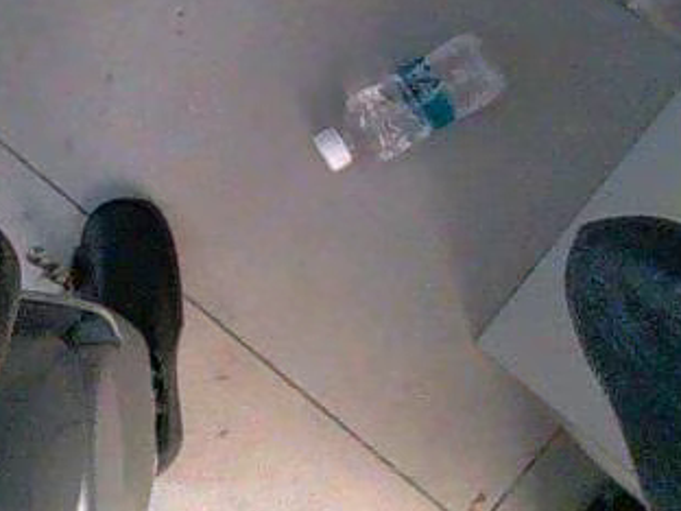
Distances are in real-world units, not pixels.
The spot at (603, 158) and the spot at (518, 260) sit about 98 millimetres from each other.
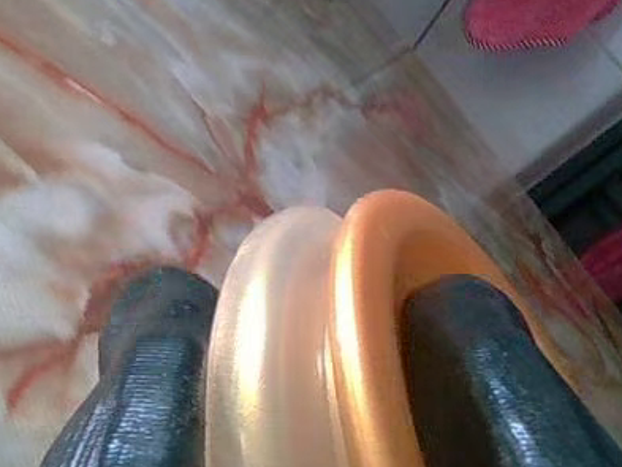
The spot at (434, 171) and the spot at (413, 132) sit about 49 millimetres from each other.
